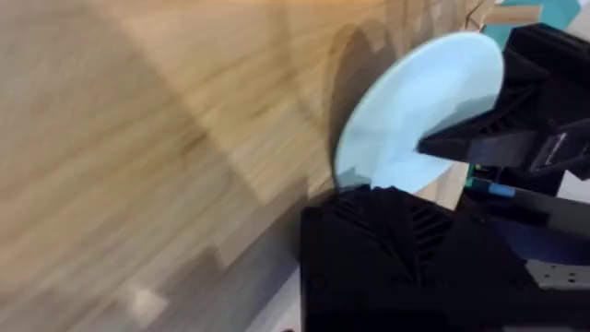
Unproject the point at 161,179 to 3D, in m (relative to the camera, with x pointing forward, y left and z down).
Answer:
(0.091, 0.035, 0.003)

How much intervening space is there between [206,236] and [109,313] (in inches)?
1.34

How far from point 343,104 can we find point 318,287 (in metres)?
0.094

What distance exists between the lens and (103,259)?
82mm

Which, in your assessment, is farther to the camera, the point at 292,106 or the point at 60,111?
the point at 292,106

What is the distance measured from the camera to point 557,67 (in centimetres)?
22.8

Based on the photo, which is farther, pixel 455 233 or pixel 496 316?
pixel 455 233

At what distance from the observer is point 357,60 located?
17.8 cm

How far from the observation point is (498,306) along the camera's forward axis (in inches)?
4.04

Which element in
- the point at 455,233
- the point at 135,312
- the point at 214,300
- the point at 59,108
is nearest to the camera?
the point at 59,108

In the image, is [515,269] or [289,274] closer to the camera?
[515,269]

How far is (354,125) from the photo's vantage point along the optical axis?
164 millimetres

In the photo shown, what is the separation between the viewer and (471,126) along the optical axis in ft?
0.666

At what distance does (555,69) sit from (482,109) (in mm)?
72

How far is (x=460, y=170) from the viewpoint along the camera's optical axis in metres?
0.679

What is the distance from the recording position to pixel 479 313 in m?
0.101

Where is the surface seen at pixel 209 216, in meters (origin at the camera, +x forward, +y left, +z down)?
(0.110, 0.027, 0.015)

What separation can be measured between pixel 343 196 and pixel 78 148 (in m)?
0.148

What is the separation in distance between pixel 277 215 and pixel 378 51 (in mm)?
121

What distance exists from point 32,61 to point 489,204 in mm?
2594

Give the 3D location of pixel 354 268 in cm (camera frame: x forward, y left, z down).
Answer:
(13.1, -2.4, 3.9)

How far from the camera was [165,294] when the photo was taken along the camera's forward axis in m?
0.101

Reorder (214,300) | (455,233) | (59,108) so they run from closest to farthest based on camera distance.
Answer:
(59,108) < (214,300) < (455,233)
